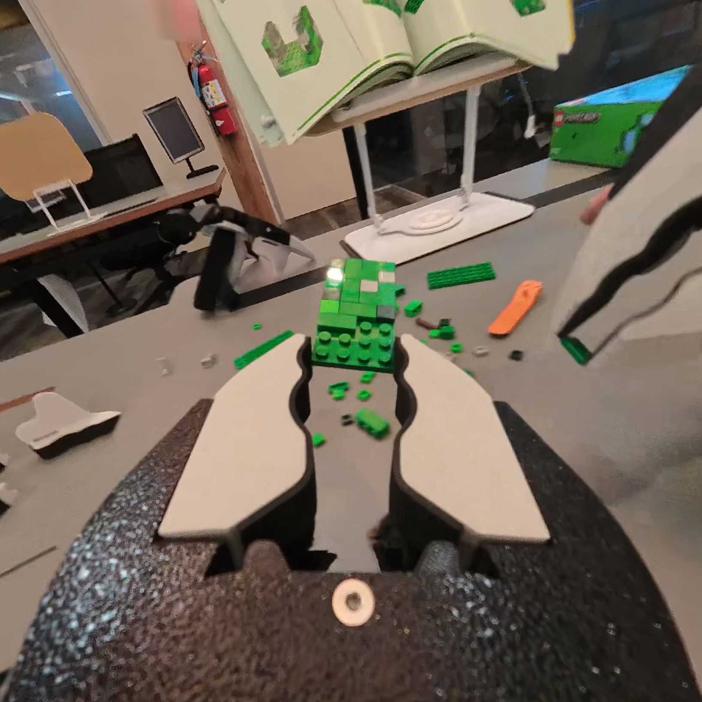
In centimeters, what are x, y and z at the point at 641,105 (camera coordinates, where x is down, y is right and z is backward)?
(-30.2, 36.1, -43.9)

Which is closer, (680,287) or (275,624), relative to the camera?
(275,624)

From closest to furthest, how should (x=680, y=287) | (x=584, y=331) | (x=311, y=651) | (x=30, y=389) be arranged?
1. (x=311, y=651)
2. (x=680, y=287)
3. (x=584, y=331)
4. (x=30, y=389)

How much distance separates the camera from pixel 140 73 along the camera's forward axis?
286.8 centimetres

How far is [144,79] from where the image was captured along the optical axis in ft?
9.48

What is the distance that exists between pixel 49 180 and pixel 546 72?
12.501ft

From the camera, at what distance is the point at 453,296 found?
0.34 metres

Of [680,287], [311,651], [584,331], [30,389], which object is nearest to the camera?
[311,651]

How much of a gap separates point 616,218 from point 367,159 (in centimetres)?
37.1

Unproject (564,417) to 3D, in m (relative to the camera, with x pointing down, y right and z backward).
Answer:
(0.040, 0.125, -0.201)

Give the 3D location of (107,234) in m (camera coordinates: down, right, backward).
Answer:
(-0.513, -1.076, -1.547)

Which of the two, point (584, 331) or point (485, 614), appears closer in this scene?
point (485, 614)

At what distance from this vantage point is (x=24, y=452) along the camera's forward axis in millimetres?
352

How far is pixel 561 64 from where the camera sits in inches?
121.55

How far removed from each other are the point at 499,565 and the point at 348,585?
0.085 ft

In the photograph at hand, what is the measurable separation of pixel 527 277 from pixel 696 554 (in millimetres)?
249

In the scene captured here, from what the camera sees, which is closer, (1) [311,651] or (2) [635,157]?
(1) [311,651]

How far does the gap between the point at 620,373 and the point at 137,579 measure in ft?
0.86

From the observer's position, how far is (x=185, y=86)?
2.94 metres

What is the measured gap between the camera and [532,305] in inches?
11.37

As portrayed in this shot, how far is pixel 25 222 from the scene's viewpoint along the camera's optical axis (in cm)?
324.8

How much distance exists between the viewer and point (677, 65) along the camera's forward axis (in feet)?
9.17

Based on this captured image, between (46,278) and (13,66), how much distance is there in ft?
7.64
